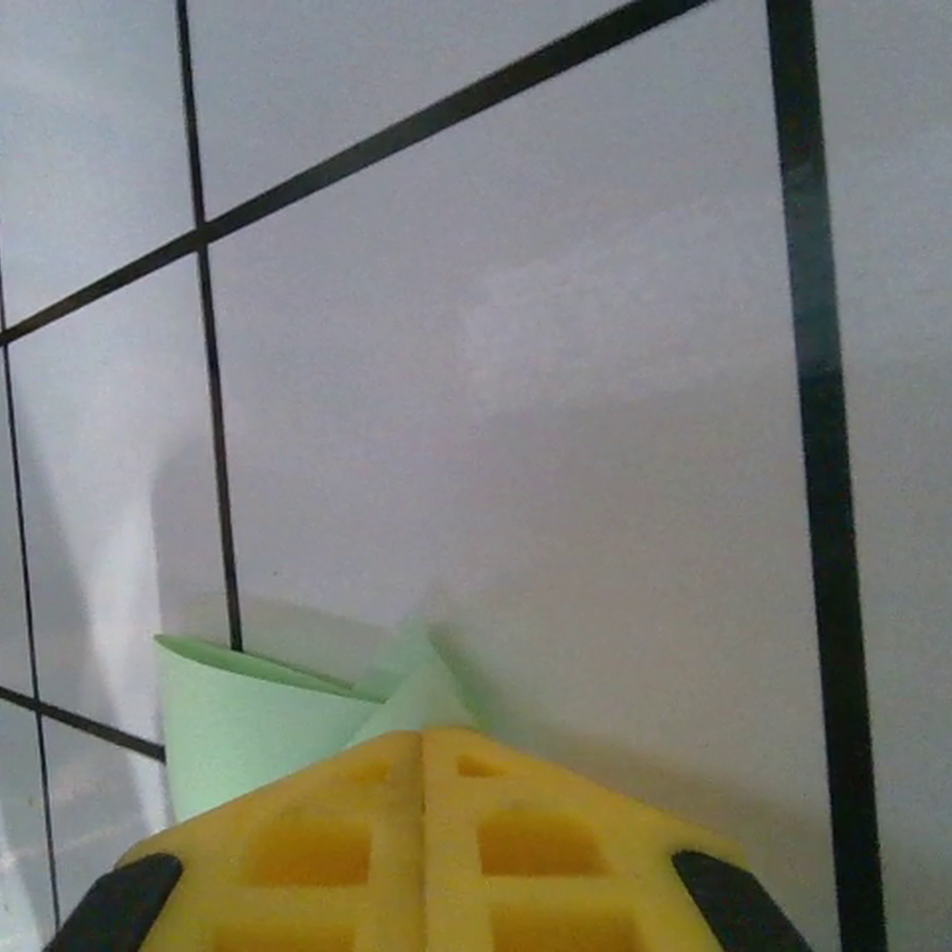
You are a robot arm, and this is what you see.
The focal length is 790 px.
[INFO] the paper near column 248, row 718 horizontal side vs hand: Left
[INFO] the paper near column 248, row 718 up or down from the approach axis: Down
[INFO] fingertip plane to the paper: 3.2 centimetres
